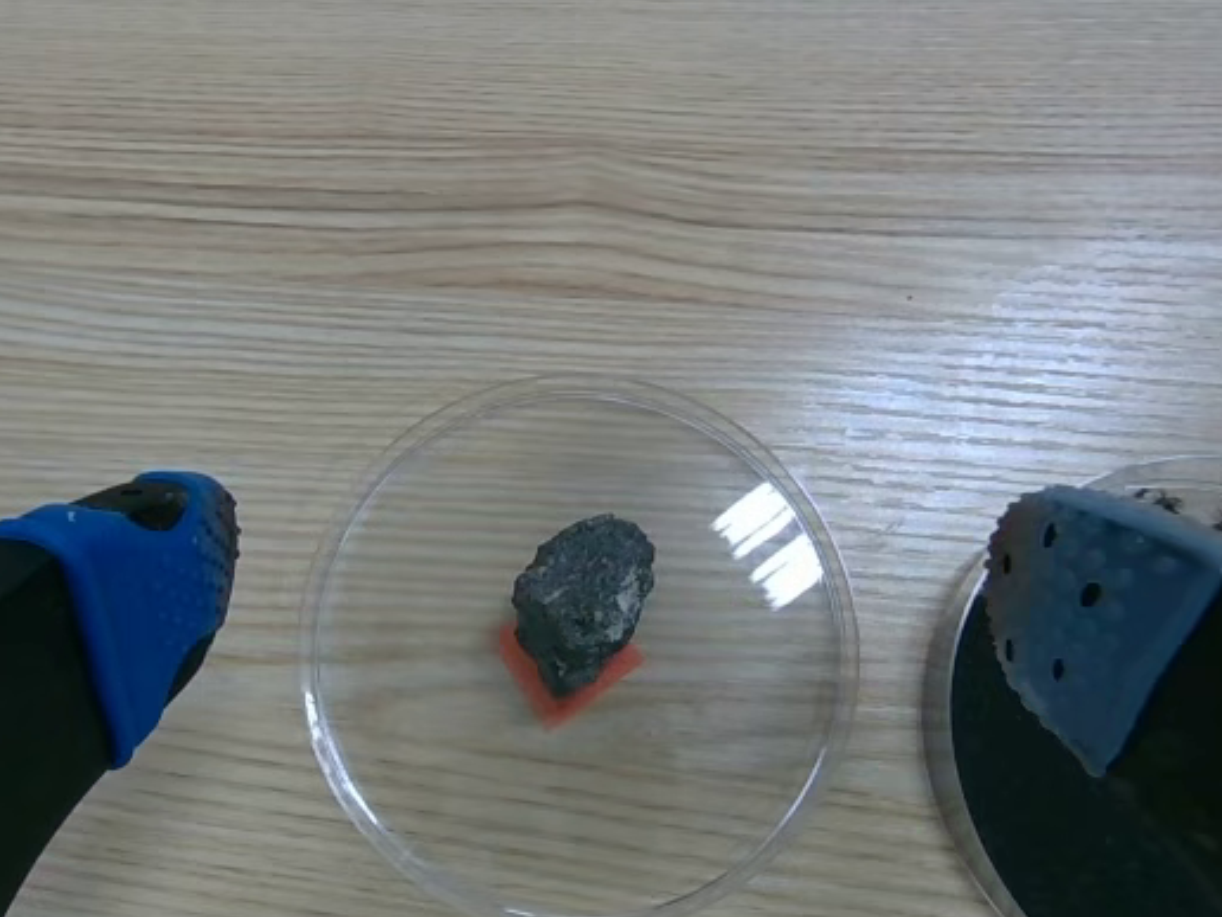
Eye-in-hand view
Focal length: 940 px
* **the black powder dish @ (948, 754) camera depth:** 15.4 cm
* **the dark grey rock @ (583, 600) measured width:** 2.9 cm
